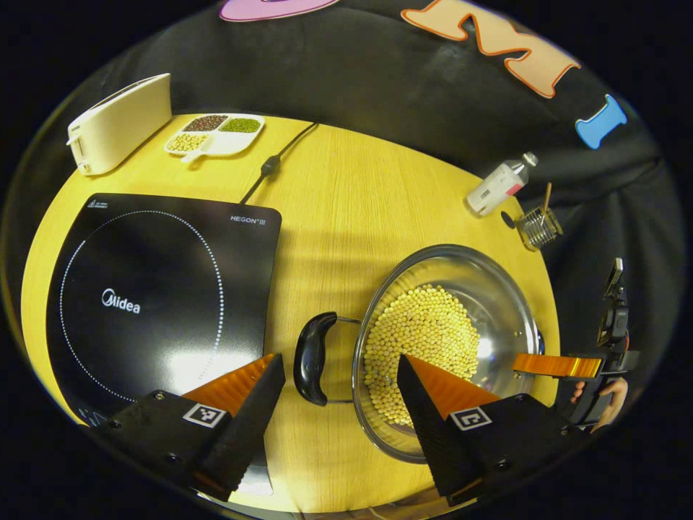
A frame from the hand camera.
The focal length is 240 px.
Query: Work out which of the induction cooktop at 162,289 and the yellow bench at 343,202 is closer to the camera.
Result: The induction cooktop.
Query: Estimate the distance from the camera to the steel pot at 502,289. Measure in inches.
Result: 10.2 in.
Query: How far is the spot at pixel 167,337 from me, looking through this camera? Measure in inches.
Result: 5.1 in.
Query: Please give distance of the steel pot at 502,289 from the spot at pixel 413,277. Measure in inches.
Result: 5.5 in.
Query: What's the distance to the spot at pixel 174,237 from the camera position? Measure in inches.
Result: 6.4 in.
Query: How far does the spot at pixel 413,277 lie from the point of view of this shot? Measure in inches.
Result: 9.6 in.
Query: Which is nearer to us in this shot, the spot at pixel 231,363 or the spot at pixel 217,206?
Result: The spot at pixel 231,363.
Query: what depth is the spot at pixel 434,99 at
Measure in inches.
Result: 12.3 in.
